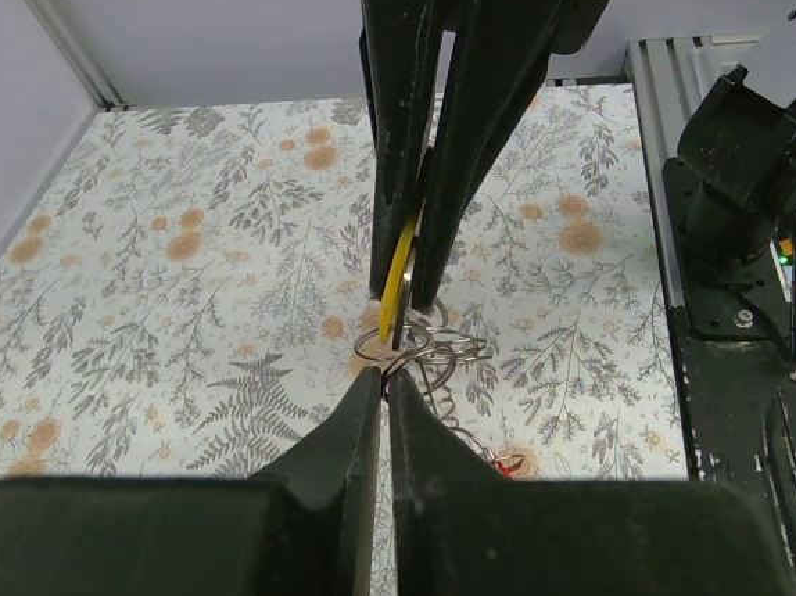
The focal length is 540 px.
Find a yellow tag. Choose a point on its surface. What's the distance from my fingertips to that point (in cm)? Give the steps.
Where the fingertips would meet: at (381, 378), depth ≈ 14.9 cm
Yellow tag: at (400, 261), depth ≈ 11.8 cm
Ahead = object depth − fingertip depth = 11.8 − 14.9 = -3.1 cm
Right of the fingertips ≈ 0.5 cm
Down from the fingertips ≈ -2.9 cm
Distance = √(ahead² + right² + down²) = √((-3.1)² + 0.5² + (-2.9)²) = 4.3 cm
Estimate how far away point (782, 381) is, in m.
0.39
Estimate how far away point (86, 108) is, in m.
0.78
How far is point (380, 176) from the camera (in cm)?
11.2
